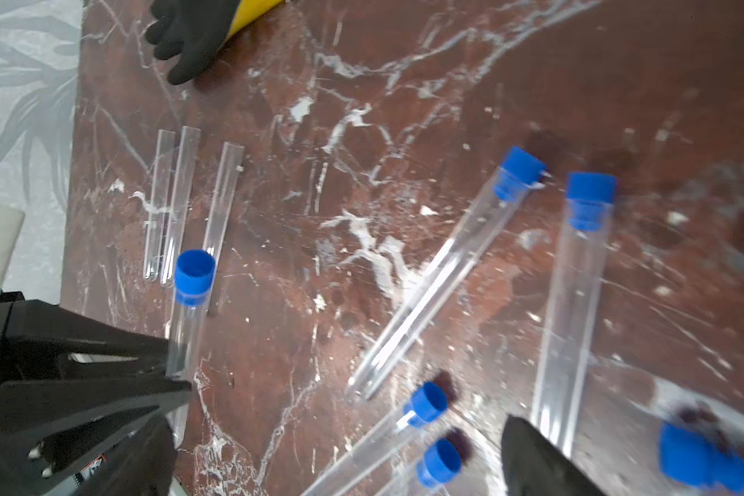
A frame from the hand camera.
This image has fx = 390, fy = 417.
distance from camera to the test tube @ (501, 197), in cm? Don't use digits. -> Seventeen centimetres
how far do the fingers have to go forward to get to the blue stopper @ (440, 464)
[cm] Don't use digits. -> Five centimetres
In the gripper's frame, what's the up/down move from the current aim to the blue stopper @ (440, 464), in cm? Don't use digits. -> Down: nine centimetres
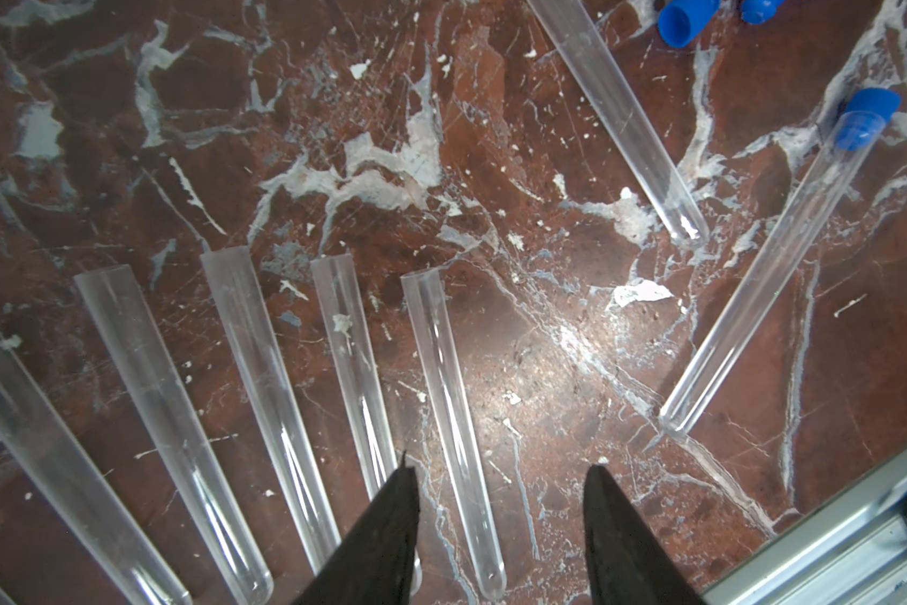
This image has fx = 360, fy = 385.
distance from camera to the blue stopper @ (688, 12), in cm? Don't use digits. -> Thirteen centimetres
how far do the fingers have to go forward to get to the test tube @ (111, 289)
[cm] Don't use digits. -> Six centimetres
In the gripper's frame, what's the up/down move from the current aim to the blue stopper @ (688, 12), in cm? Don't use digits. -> Up: eleven centimetres
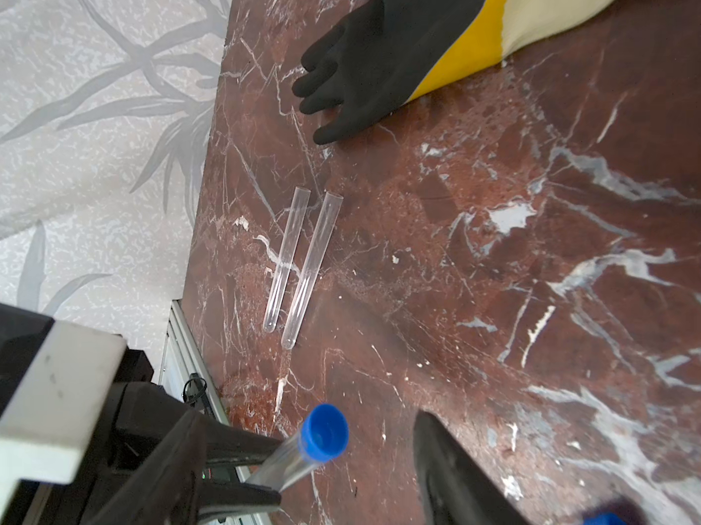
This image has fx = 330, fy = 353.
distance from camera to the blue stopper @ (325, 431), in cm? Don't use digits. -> Twelve centimetres
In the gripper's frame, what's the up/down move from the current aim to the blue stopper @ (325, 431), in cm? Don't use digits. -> Down: two centimetres
